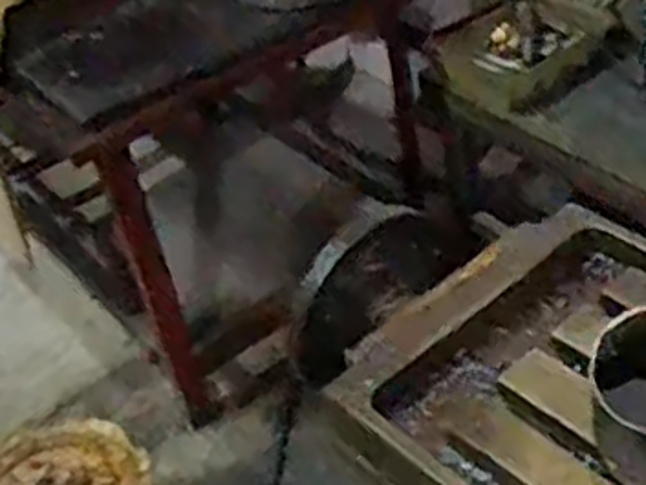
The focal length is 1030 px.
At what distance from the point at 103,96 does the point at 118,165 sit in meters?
0.723

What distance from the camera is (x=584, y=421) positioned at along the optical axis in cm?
56.1

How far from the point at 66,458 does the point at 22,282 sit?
2.198 feet

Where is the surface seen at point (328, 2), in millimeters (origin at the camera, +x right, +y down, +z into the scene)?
(9, -372, 1582)

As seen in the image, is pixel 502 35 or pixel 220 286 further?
pixel 220 286

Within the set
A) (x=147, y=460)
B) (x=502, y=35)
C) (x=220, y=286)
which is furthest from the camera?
(x=220, y=286)

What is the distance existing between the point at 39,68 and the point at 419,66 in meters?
0.696

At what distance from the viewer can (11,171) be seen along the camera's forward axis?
2260 millimetres

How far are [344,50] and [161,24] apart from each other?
3.631 ft

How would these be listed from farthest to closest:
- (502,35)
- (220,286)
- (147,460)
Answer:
1. (220,286)
2. (502,35)
3. (147,460)

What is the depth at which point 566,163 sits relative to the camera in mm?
1474

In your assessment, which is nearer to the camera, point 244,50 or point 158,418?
point 244,50

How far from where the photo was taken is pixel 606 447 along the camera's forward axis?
0.541 meters

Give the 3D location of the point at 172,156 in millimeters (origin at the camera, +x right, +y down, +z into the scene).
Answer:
(-314, -183, 2208)

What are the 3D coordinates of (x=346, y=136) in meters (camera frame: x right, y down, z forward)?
(0.055, -0.242, 2.330)

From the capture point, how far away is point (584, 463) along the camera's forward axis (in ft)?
1.761

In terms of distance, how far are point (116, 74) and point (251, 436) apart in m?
0.637

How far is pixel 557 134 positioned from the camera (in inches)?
57.65

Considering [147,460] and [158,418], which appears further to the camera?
[158,418]

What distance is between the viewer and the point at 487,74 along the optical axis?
157.9 centimetres

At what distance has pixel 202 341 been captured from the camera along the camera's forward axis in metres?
1.802

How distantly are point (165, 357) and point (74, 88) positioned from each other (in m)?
0.558

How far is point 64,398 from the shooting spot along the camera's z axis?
1.862 meters
